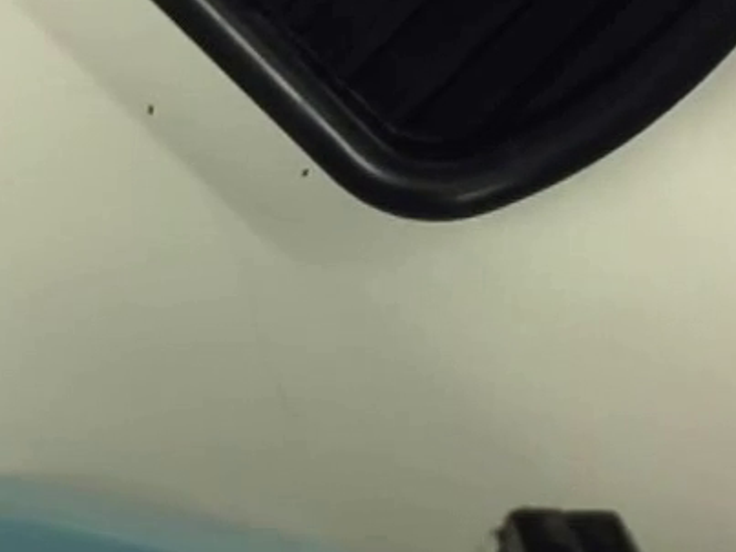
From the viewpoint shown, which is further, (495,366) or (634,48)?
(495,366)

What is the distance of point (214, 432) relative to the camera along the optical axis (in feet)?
1.124

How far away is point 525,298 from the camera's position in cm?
34.1

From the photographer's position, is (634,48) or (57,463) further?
(57,463)

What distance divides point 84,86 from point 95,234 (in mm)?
36

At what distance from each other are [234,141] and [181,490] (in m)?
0.091

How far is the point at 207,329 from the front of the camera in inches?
13.35

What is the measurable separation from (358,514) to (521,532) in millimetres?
190

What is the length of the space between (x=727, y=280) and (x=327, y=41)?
0.116 meters

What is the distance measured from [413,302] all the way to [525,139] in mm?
51

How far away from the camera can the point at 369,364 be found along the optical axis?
34.2cm

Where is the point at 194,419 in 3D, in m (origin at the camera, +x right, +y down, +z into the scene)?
(-0.045, 0.037, 0.342)

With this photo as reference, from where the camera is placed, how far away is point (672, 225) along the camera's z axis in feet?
1.114

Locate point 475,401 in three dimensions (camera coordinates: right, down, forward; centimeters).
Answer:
(2.8, 3.2, 34.4)

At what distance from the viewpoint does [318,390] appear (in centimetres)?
34.2

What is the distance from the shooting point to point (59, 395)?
1.116 ft

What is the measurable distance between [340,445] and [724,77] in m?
0.130

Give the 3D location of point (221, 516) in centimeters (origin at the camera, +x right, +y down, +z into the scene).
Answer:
(-3.8, 6.3, 34.6)

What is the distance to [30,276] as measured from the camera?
336 millimetres

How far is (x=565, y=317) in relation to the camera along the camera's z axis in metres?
0.342

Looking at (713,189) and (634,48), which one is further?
(713,189)
